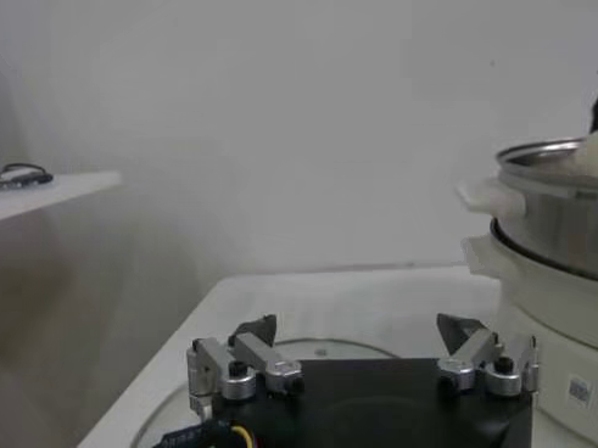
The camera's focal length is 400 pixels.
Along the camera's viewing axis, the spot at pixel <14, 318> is 85 cm out.
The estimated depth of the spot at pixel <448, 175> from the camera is 64 cm.
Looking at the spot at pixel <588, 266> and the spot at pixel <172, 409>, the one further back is the spot at pixel <172, 409>.
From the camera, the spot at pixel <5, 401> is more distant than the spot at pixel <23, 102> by 20 cm.
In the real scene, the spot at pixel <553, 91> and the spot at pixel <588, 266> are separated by 44 cm, point to point.
